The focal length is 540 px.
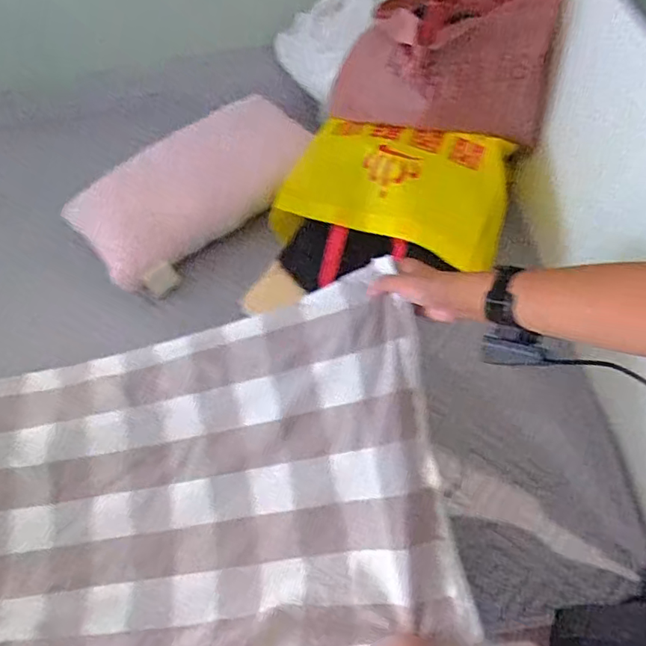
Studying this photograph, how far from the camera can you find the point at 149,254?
91.2cm

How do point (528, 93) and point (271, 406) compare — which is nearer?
point (271, 406)

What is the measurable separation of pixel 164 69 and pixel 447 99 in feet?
2.63

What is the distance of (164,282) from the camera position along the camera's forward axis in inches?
37.01

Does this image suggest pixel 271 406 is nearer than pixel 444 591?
No

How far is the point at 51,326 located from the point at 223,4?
88.0 centimetres

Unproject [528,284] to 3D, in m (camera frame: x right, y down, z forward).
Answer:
(0.200, -0.038, 0.526)

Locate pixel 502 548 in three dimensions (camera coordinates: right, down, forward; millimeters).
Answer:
(248, 313, 747)

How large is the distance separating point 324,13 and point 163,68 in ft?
1.58

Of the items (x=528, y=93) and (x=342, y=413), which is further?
(x=528, y=93)

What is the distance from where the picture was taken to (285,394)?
700 mm

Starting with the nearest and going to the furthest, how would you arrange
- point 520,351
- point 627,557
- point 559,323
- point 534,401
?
1. point 559,323
2. point 520,351
3. point 627,557
4. point 534,401

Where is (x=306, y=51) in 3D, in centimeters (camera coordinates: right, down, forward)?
(-3.3, -55.0, 109.4)

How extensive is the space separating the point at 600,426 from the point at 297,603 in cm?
50.5

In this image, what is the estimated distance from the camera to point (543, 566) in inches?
28.88

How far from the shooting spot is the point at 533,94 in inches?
33.40

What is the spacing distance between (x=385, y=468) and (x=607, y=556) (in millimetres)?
352

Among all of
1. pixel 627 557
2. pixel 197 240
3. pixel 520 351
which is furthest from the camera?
pixel 197 240

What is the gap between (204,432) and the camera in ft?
2.41

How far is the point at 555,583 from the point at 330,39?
38.47 inches

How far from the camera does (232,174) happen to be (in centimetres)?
105.3

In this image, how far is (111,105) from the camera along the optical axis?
1.36m

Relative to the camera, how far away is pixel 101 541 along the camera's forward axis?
2.400ft
